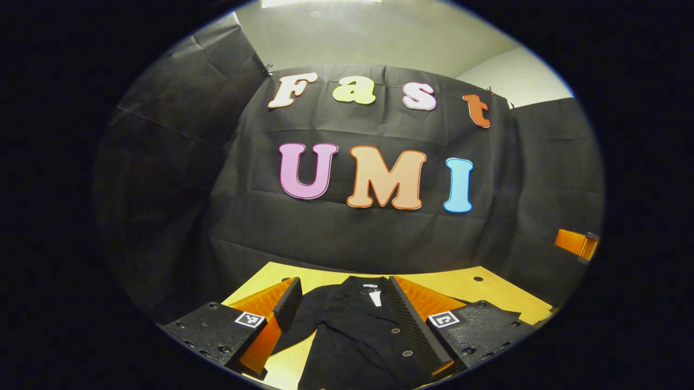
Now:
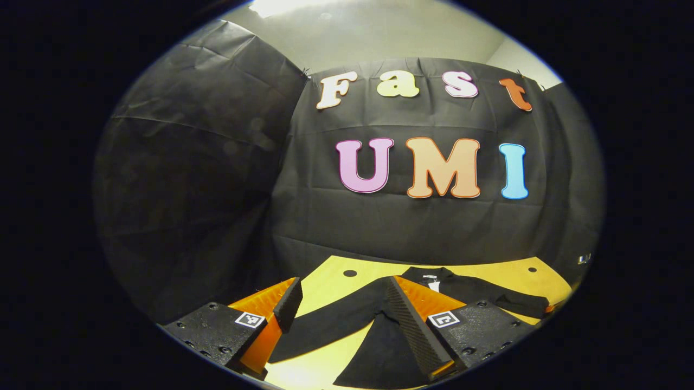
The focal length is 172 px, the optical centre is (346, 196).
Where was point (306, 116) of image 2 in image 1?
[256, 114]
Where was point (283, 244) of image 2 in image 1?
[221, 248]
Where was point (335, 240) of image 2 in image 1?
[273, 245]
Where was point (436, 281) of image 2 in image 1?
[376, 291]
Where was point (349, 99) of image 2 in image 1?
[302, 101]
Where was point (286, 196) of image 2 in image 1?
[224, 197]
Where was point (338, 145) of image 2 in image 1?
[282, 147]
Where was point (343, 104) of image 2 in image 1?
[295, 105]
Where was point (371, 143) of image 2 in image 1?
[315, 147]
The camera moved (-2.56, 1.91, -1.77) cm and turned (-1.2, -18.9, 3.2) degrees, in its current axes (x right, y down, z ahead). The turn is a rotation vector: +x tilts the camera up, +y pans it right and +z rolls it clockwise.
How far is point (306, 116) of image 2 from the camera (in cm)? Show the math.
Match in image 1: (256, 114)
Lens distortion: too large to triangulate
Depth ~ 97.3 cm
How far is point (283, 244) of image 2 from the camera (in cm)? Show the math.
Match in image 1: (221, 248)
Lens distortion: too large to triangulate
Depth ~ 95.9 cm
